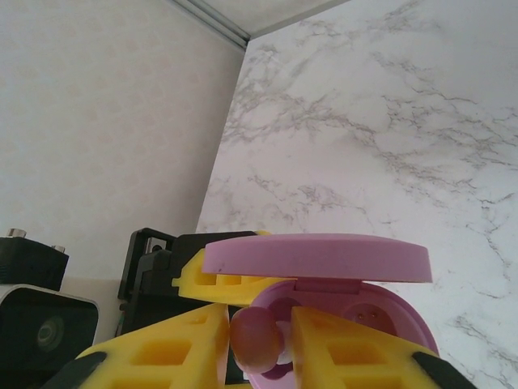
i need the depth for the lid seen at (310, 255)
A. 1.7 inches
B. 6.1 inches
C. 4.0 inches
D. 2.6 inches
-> D. 2.6 inches
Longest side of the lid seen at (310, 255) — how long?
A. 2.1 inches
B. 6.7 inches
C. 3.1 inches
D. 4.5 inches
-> A. 2.1 inches
